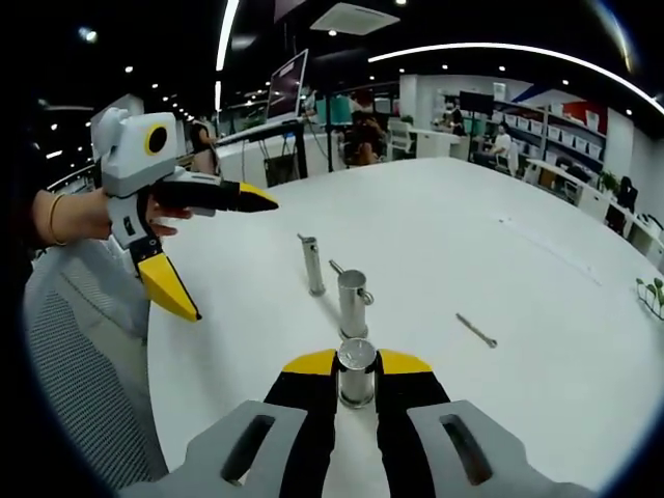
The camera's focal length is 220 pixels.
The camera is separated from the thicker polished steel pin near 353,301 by 148 mm.
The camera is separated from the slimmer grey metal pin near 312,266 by 204 mm.
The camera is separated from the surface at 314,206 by 418 mm.
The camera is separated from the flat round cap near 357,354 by 110 mm.
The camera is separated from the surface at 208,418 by 108 mm.
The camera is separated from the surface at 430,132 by 2949 mm.
